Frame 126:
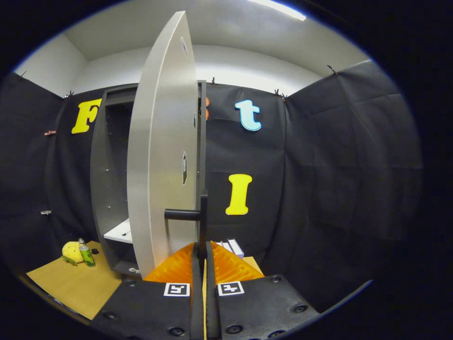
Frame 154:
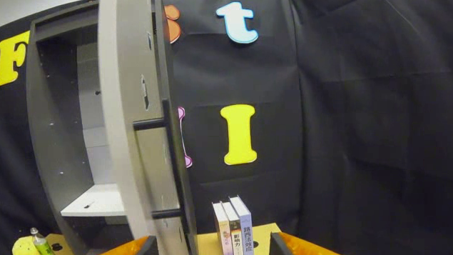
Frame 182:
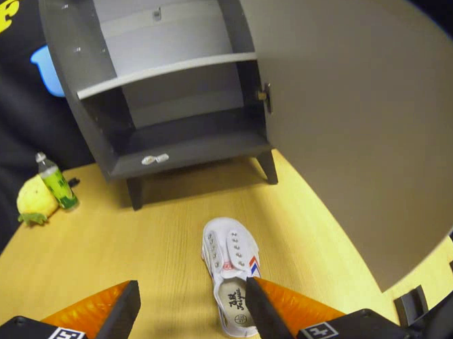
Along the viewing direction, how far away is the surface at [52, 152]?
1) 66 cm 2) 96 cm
1
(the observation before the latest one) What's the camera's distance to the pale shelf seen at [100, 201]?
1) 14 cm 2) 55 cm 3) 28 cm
2
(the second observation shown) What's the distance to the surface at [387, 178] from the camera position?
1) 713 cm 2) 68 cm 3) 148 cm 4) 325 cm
2
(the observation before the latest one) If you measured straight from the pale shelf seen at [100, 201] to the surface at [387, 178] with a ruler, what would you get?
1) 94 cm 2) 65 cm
1
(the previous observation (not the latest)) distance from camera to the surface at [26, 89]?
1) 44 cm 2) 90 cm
1
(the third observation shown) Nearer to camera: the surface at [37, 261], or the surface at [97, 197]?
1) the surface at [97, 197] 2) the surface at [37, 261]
2
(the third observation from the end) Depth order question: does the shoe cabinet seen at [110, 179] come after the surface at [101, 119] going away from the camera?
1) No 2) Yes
2
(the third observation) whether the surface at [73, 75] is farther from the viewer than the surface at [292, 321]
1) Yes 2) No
1
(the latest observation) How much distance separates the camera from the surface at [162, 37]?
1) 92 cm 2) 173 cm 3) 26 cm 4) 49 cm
4
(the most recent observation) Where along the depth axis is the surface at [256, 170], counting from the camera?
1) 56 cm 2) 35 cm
1
